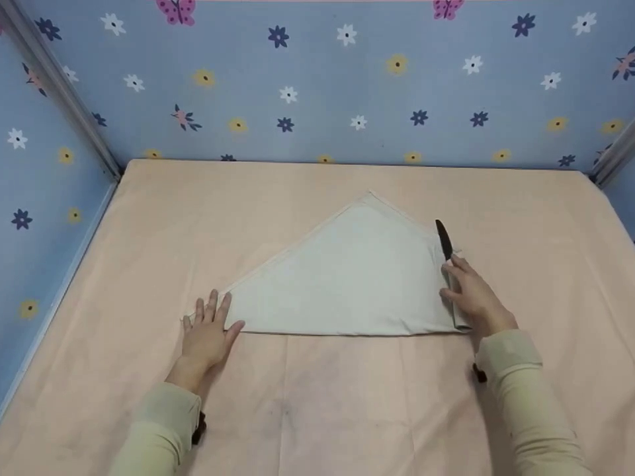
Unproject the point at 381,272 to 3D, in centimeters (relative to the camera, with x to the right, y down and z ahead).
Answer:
(12.4, 6.5, 66.4)

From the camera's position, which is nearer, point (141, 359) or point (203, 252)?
point (141, 359)

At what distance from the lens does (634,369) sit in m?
0.562

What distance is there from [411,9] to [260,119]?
36.3 centimetres

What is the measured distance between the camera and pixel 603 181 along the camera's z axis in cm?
83.7

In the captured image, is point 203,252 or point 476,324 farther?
point 203,252

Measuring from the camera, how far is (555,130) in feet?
2.529

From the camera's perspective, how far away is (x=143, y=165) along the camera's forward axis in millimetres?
865

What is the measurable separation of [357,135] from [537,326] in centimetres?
53.5

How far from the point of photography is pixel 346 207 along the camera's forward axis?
775mm

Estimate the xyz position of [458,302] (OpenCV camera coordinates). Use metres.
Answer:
(0.244, 0.110, 0.590)

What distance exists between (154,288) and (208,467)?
326mm

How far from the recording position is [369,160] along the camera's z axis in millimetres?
856

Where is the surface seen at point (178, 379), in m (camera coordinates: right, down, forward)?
(-0.190, 0.194, 0.484)

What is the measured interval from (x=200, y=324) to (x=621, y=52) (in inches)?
35.80

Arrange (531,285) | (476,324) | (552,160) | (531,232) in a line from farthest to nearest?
(552,160) → (531,232) → (531,285) → (476,324)

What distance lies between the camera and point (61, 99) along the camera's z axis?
2.340ft

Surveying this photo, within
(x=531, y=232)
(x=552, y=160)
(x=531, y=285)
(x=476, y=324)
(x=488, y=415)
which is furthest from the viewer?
(x=552, y=160)

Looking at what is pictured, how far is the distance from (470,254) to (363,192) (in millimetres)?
269

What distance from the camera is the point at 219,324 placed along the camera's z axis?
60.9 centimetres

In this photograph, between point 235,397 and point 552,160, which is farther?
point 552,160

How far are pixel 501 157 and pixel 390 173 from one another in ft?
0.883

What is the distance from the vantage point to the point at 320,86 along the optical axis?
28.24 inches
